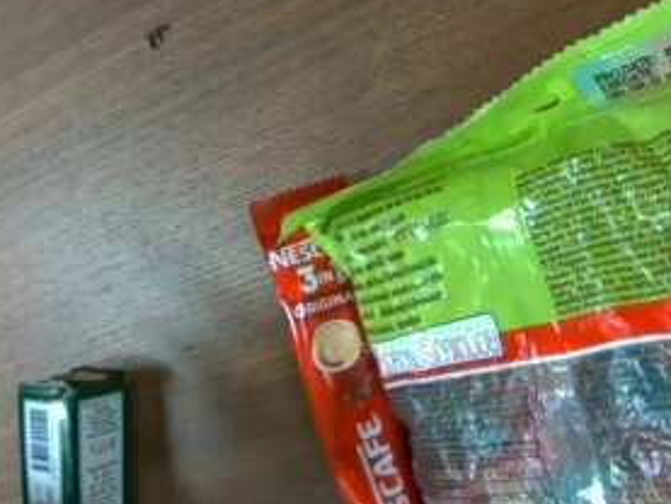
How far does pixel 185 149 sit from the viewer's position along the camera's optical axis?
297 mm

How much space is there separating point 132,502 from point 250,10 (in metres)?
0.195

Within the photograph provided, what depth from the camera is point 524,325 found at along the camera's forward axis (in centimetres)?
20.7

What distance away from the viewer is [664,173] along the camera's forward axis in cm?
18.2

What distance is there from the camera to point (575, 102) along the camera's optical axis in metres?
0.201

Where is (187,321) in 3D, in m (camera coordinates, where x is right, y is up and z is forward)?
(-0.056, -0.026, 0.299)

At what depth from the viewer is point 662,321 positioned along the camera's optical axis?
7.22 inches

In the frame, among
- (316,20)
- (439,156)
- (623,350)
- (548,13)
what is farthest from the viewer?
(316,20)

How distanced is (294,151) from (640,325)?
0.449ft

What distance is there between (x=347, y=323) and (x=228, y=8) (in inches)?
4.93

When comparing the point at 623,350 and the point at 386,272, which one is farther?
the point at 386,272

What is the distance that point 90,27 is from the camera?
0.313 metres

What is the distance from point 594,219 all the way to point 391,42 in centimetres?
10.5

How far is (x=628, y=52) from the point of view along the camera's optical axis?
0.619 ft

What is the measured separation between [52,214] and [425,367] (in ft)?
0.578

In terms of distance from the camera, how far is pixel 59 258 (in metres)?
0.323

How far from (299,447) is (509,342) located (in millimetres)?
102

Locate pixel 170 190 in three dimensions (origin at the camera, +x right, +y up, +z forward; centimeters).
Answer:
(-6.3, 2.4, 30.0)

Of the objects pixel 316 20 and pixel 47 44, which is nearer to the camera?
pixel 316 20

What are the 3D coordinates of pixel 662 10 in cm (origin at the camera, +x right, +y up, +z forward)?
(7.6, 5.6, 18.0)

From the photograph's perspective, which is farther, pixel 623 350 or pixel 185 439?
pixel 185 439

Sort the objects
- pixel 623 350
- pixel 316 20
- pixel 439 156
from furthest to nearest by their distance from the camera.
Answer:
pixel 316 20 → pixel 439 156 → pixel 623 350

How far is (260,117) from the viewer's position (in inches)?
11.16
